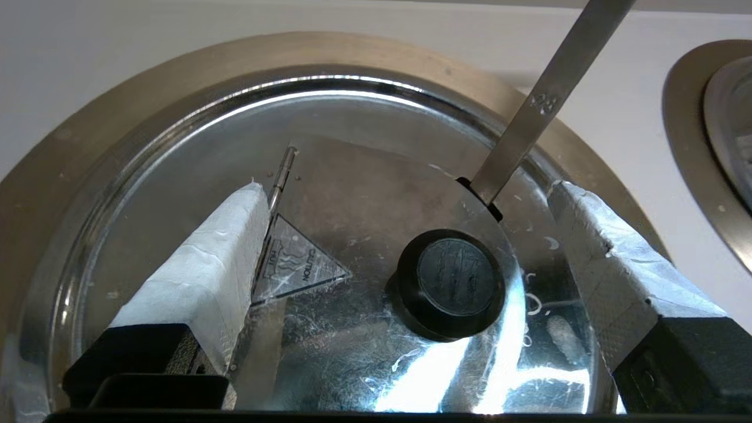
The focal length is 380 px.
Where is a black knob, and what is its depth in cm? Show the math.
Location: (445, 288)
Edges: (397, 265), (500, 309)
Span in pixels = √((500 - 397)² + (309 - 265)²) = 112 px
Actual span ≈ 4.5 cm
Distance = focal length · actual span / span in pixels = 380 · 4.5 / 112 = 15.3 cm
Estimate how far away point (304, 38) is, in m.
0.232
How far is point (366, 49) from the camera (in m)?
0.236
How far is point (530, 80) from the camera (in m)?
0.258
